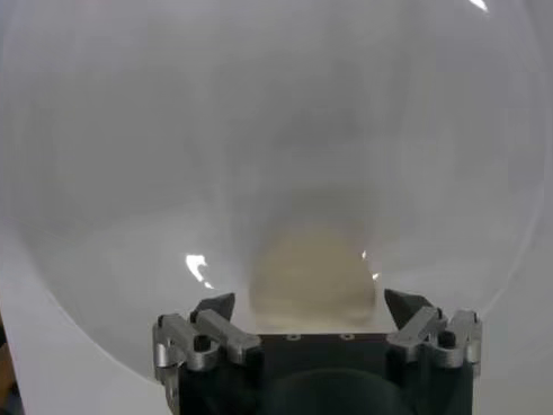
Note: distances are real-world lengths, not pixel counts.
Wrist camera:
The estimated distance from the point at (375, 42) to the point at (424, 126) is 2 in.
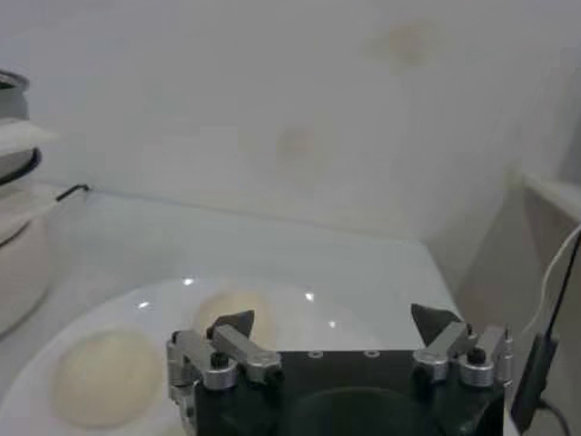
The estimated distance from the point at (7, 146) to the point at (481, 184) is 24 in.
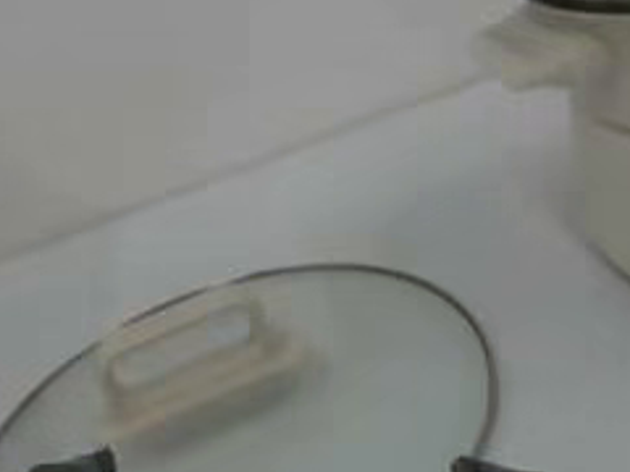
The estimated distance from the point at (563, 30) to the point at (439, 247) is 7 in.
